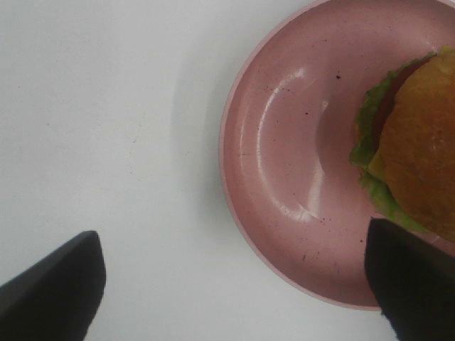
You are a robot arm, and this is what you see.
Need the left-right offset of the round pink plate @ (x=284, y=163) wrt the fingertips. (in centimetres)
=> right 3.9
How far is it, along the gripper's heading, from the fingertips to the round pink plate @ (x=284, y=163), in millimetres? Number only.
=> 111
